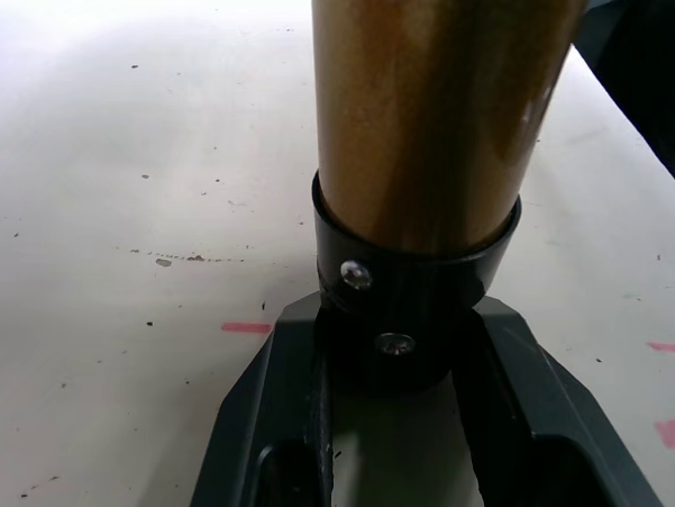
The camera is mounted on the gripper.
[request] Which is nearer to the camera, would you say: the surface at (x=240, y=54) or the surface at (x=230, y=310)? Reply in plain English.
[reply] Looking at the surface at (x=240, y=54) and the surface at (x=230, y=310), the camera sits closer to the surface at (x=230, y=310).
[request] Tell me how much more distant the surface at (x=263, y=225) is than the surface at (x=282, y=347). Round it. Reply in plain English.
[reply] The offset in depth of the surface at (x=263, y=225) relative to the surface at (x=282, y=347) is 5 cm.
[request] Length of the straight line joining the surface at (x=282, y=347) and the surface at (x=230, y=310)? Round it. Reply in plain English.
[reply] Measured point to point, the surface at (x=282, y=347) and the surface at (x=230, y=310) are 4 cm apart.
